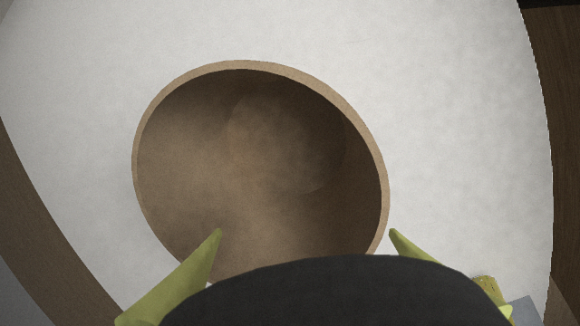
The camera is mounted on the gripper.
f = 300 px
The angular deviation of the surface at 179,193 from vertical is 10°.
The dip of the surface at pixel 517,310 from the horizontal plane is 90°.
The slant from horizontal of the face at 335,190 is 77°.
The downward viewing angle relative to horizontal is 65°.
